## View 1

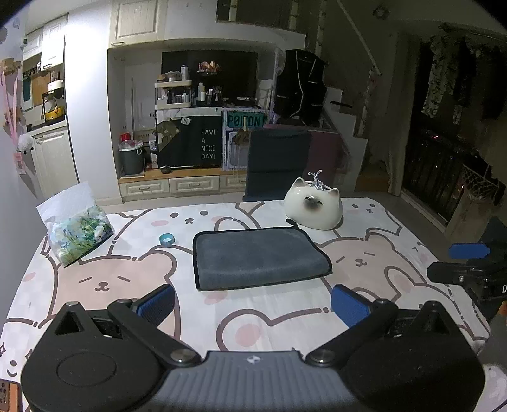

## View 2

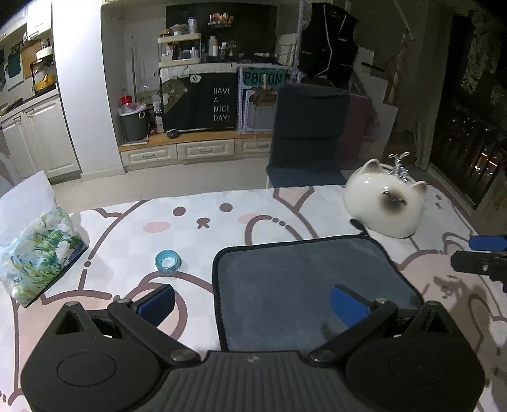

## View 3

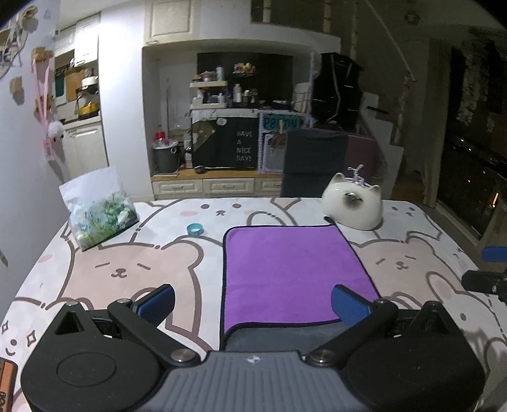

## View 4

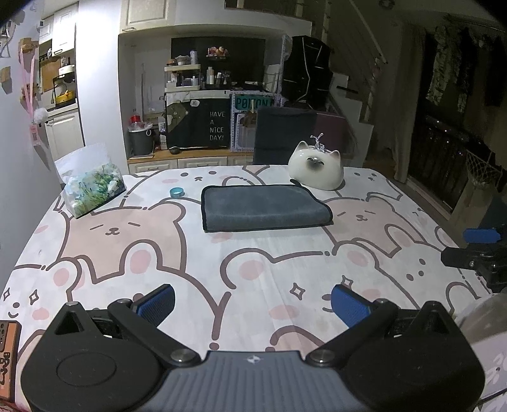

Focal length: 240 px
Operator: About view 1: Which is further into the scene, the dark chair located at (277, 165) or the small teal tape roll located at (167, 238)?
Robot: the dark chair
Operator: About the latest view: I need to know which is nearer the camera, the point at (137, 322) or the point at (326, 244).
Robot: the point at (137, 322)
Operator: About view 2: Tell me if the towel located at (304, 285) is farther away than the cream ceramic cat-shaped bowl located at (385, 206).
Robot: no
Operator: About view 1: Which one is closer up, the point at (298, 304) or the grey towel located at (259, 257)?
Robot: the point at (298, 304)
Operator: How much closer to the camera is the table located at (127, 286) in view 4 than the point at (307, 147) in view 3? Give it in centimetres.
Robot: 85.3 cm
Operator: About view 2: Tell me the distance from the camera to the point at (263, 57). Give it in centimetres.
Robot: approximately 164.5 cm
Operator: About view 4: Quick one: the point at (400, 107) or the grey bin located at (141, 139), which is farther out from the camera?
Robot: the point at (400, 107)
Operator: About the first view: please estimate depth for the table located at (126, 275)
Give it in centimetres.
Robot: approximately 46.9 cm
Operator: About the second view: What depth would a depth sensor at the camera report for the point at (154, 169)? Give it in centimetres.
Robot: approximately 188.5 cm
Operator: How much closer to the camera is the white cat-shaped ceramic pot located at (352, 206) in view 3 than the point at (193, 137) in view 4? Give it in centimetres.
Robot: 155.5 cm
